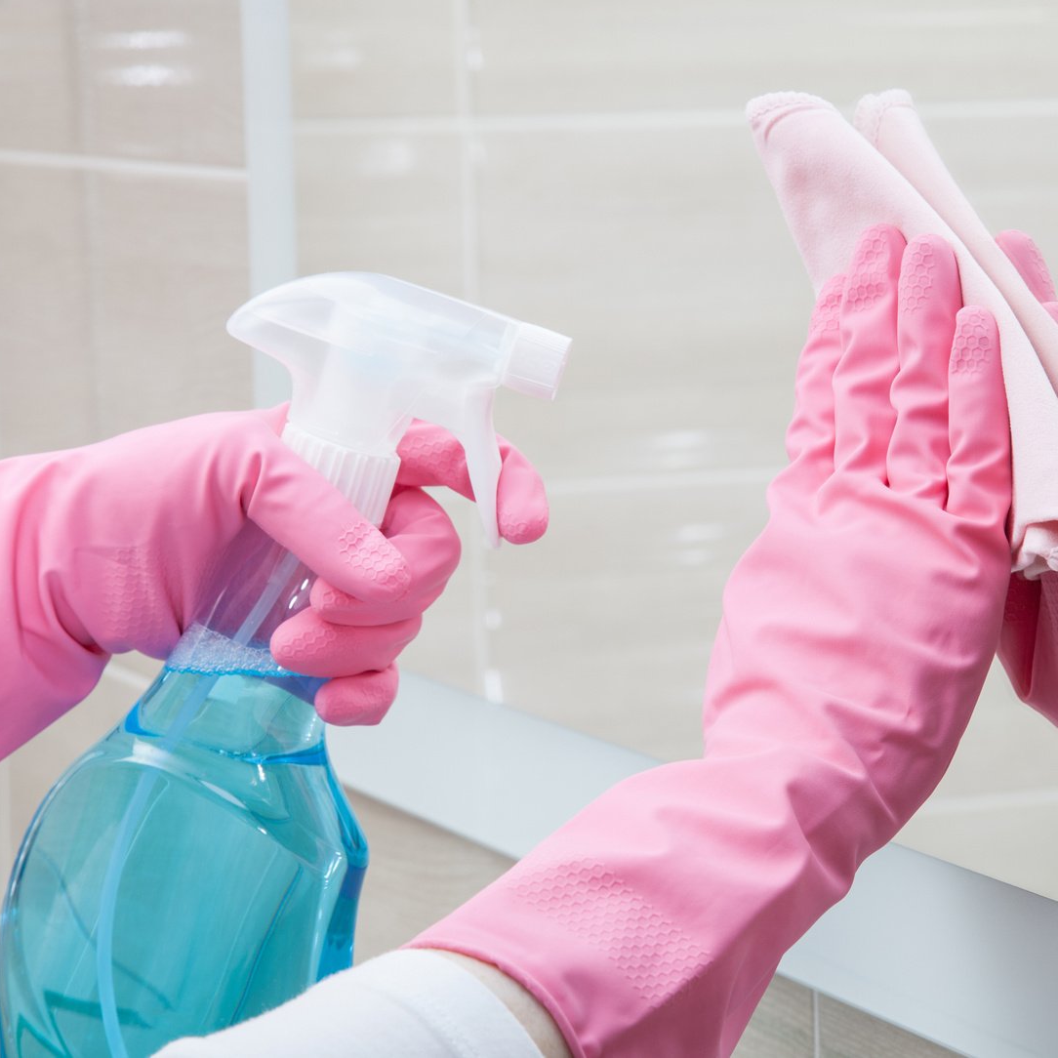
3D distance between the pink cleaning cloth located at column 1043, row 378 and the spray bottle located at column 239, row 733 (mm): 286
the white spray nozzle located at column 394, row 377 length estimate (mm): 103
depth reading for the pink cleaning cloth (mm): 617
